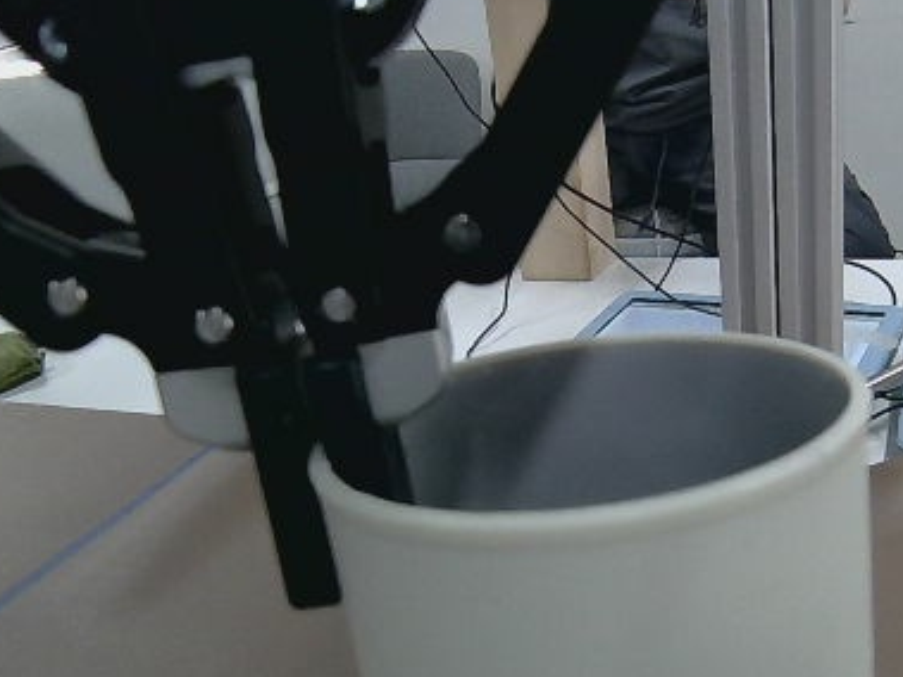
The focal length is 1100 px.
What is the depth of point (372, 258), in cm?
16.9
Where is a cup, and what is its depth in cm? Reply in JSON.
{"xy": [608, 616], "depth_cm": 16.0}
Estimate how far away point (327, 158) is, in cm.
16.2
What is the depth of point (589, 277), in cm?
132.2
